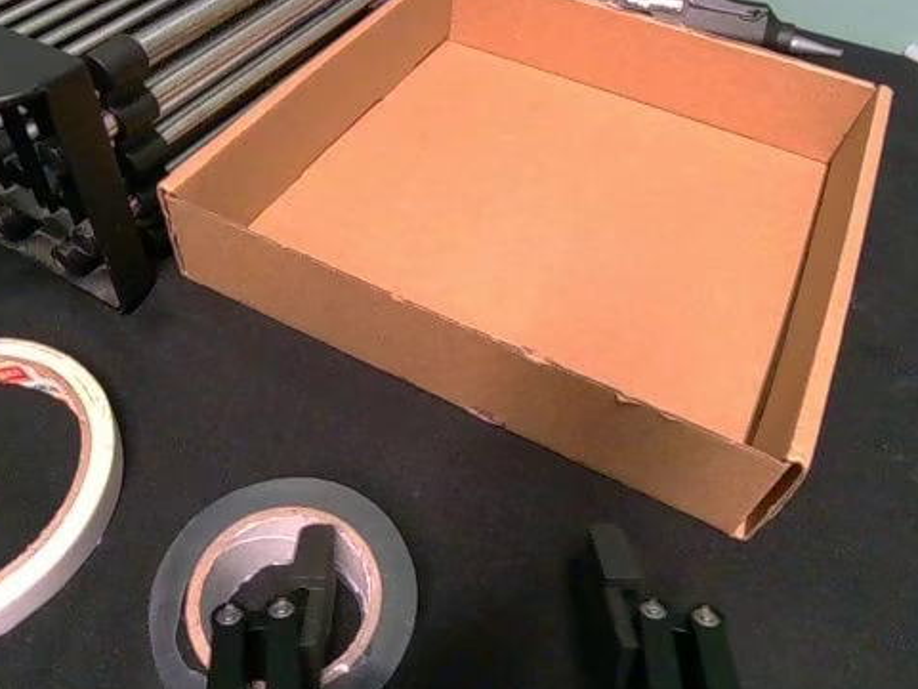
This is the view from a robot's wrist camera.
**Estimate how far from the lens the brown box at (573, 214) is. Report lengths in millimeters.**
294 mm

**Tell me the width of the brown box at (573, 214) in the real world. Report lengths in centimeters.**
20.3 cm

